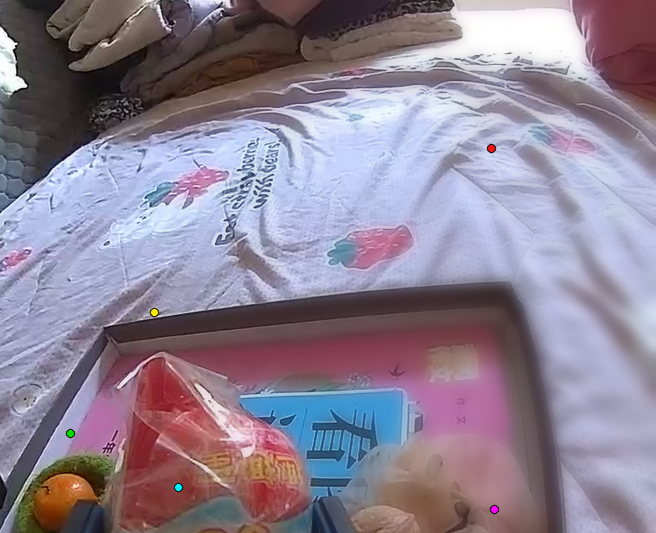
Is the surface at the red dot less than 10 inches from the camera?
no

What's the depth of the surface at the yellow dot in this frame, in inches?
around 16.3 inches

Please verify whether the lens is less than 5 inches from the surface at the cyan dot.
yes

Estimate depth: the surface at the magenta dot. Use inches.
around 6.9 inches

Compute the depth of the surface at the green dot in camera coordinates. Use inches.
around 11.8 inches

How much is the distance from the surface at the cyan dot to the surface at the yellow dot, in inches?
around 13.8 inches

